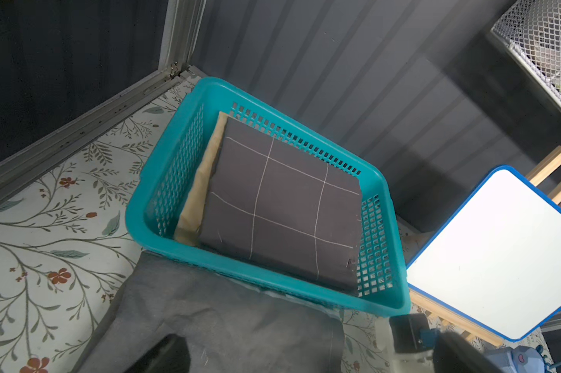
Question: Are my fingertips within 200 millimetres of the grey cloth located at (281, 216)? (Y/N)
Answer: N

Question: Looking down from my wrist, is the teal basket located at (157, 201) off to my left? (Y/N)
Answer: Y

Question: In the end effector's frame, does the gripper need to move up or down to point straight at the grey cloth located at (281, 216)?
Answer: down

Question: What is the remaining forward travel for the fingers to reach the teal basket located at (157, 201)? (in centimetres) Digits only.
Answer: 17.0

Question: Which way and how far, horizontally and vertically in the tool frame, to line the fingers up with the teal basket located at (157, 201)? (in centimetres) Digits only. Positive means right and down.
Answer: [-15.1, 3.4]

